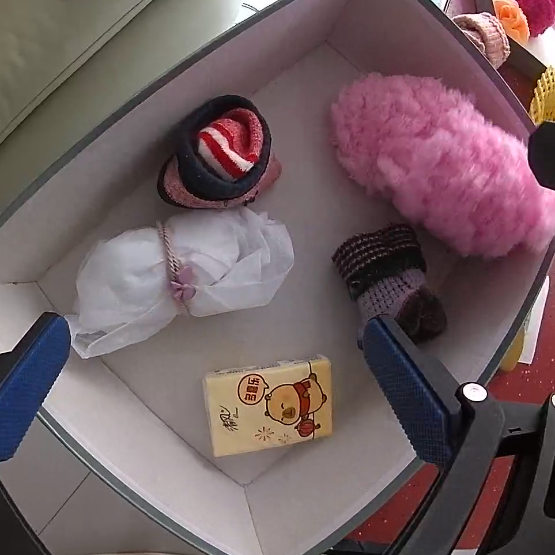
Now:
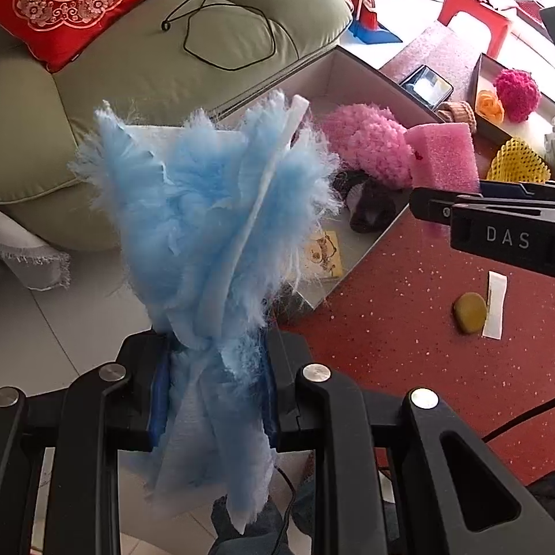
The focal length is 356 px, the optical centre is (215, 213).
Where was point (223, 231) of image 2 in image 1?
moved
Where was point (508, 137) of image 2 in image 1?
[541, 67]
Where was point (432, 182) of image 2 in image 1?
moved
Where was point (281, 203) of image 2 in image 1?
moved
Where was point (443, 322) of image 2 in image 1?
hidden
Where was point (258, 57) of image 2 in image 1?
out of view
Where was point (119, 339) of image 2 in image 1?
hidden
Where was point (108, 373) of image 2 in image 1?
on the gripper
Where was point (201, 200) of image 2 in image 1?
moved
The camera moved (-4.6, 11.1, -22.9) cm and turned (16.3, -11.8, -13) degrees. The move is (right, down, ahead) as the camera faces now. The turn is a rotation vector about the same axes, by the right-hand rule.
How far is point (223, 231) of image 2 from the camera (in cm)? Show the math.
Same point in image 1: it moved, so can't triangulate
Depth by eye ≈ 9.0 cm
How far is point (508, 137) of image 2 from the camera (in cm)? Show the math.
Same point in image 1: (541, 67)
Lens distortion: too large to triangulate
Depth by eye ≈ 41.4 cm
